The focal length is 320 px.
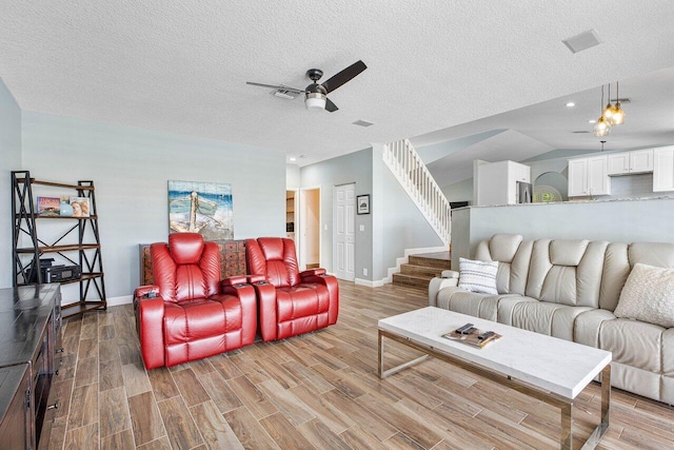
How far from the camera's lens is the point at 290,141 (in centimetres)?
550

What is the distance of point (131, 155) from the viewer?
4.69 m

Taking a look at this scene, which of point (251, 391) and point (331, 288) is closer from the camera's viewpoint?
point (251, 391)

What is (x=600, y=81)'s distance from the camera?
3.13 m

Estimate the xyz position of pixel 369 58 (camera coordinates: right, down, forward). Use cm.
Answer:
(27, -142, 274)

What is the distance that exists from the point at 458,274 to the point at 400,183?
318 cm

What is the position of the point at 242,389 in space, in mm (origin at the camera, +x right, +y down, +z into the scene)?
(-689, 1201, 2342)

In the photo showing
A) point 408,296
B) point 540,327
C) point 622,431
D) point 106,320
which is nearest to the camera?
point 622,431

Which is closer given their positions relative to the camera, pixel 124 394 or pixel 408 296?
pixel 124 394

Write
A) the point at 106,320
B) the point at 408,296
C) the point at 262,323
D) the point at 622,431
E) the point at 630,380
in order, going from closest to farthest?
the point at 622,431, the point at 630,380, the point at 262,323, the point at 106,320, the point at 408,296

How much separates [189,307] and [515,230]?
3.64m

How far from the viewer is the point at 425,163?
7.68 meters

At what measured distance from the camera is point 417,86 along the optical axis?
10.9 feet

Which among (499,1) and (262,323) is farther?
(262,323)

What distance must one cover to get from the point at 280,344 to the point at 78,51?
308 centimetres

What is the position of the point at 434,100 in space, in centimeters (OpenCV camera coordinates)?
(112, -143, 368)

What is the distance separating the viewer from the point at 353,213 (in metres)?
6.50

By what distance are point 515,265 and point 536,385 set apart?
2.02 meters

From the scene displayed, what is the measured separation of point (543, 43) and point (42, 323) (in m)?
3.82

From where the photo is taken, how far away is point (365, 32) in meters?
2.37

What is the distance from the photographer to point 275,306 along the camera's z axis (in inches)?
125

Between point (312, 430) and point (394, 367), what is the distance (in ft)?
3.22

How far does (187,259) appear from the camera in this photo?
330cm
